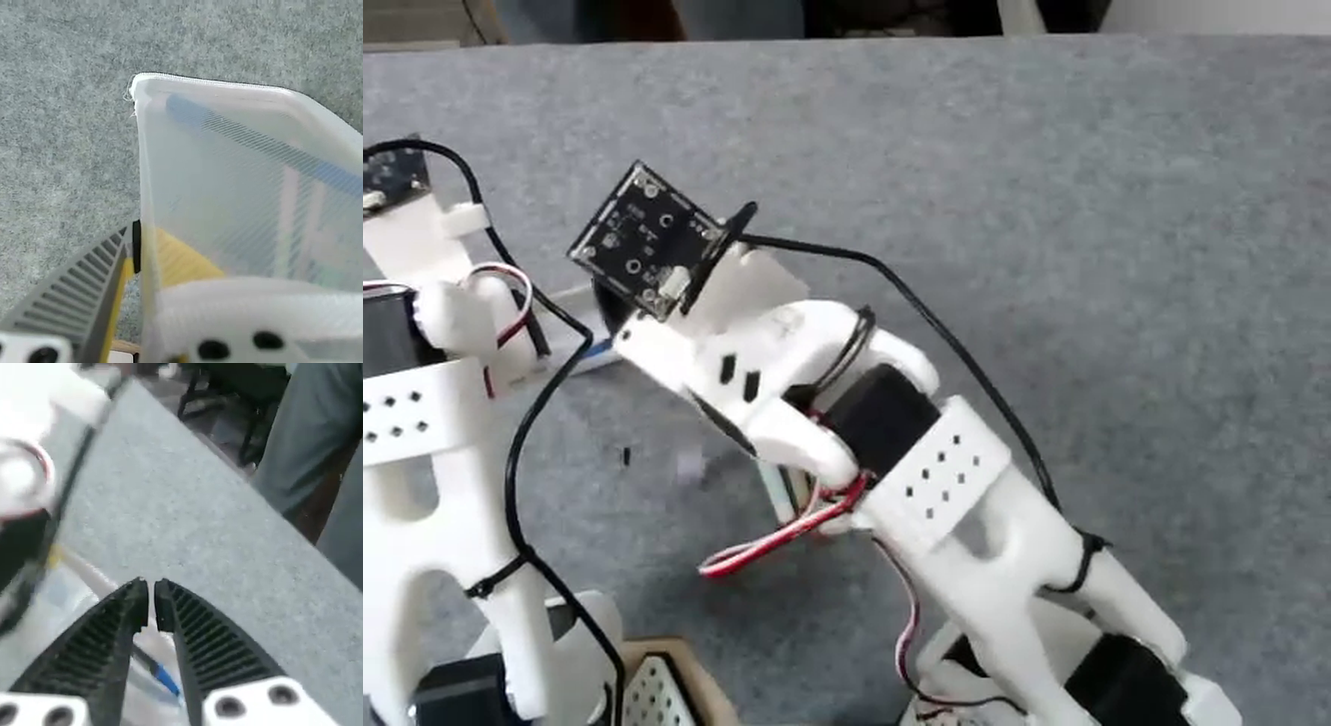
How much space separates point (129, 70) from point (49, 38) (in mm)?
60

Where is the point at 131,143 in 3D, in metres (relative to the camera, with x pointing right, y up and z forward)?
(-0.037, 0.029, 0.258)

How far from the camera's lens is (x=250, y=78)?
266 mm

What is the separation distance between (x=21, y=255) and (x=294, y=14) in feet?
0.901

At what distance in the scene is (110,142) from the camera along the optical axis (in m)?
0.255

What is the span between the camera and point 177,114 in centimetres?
20.1

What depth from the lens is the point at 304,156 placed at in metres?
0.208

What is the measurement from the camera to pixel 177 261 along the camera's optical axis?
0.083m

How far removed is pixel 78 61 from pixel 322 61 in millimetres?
185

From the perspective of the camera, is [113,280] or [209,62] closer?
[113,280]

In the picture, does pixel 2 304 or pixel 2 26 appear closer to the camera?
pixel 2 26

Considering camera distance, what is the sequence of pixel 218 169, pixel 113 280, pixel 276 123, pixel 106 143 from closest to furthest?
pixel 113 280 → pixel 218 169 → pixel 276 123 → pixel 106 143

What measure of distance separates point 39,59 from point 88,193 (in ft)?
0.335

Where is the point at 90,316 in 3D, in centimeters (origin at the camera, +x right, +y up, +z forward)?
(-1.8, -2.6, 6.6)

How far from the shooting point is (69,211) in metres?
0.257

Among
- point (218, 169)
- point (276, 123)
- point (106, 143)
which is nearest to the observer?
point (218, 169)

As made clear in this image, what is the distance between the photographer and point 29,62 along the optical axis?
0.238 metres

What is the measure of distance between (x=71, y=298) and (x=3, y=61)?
0.736 ft

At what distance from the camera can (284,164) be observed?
0.202 m

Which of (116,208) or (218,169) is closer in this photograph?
(218,169)

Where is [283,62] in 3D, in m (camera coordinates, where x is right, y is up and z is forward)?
(0.077, 0.091, 0.269)

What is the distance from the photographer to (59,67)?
24.2 cm

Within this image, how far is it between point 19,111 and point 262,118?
0.169 metres
